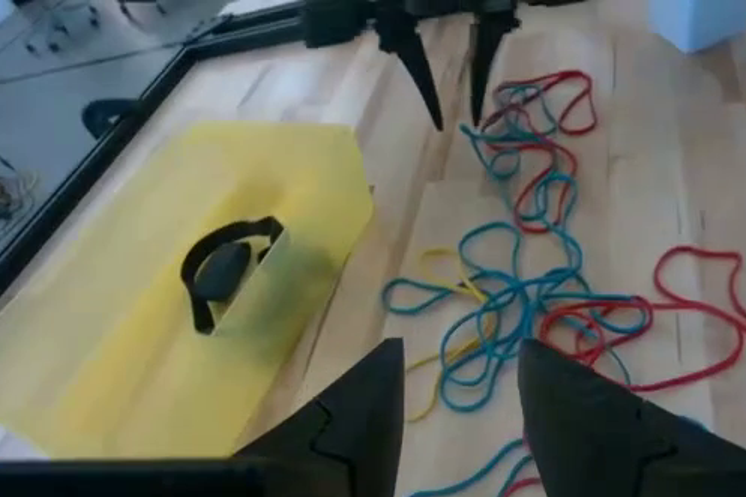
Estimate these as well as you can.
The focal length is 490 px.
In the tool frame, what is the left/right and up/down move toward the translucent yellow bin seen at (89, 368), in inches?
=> left: 10.2 / down: 5.3
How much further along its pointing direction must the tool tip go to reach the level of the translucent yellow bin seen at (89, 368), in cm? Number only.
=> 21.9
